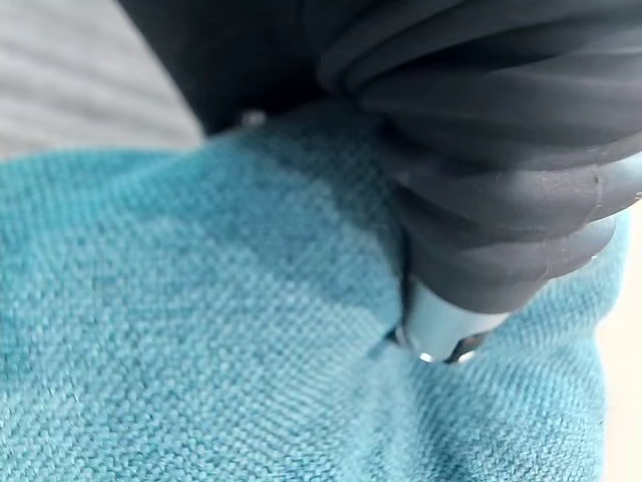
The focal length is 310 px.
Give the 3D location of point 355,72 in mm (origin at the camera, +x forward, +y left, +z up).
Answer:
(67, -6, 39)

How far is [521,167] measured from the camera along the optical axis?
65 mm

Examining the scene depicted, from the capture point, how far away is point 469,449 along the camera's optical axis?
0.290ft

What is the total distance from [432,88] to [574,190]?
3.6cm

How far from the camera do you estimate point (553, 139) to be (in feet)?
0.19

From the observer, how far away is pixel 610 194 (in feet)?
0.22

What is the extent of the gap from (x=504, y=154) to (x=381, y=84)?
0.097ft

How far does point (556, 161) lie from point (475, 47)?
0.03 meters

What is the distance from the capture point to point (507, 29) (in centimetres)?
4.9

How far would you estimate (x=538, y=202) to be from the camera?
0.214 ft

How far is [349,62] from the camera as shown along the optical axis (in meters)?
0.07

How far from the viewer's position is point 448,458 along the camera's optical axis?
0.09 meters

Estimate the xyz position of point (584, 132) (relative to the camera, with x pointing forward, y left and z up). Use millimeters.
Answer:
(57, -46, 23)

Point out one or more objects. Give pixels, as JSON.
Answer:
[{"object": "blue cloth", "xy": [202, 332]}]
